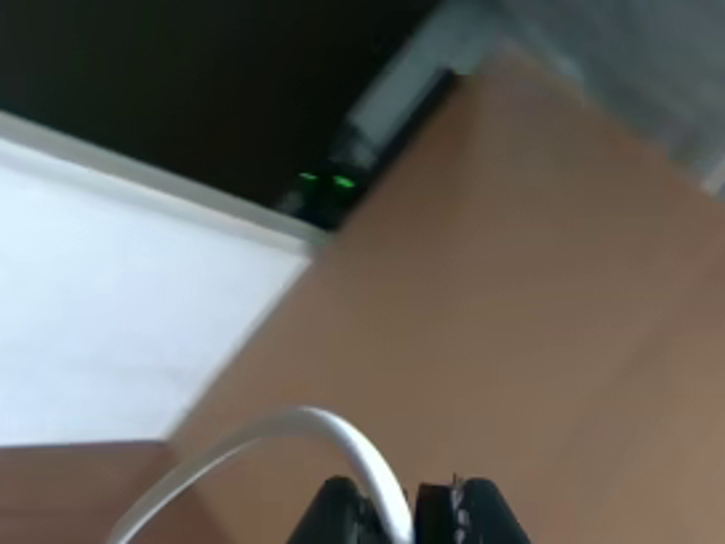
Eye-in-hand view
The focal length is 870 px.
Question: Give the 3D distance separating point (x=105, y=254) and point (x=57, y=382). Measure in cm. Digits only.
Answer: 19.2

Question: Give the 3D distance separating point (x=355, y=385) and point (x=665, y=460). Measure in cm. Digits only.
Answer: 41.1

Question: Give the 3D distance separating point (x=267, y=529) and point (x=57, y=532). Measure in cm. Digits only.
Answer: 29.7

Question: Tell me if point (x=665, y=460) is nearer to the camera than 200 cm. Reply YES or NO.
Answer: YES.

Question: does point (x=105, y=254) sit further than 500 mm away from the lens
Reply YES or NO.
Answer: YES.

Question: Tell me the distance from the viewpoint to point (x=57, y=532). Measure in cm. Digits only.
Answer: 101.6

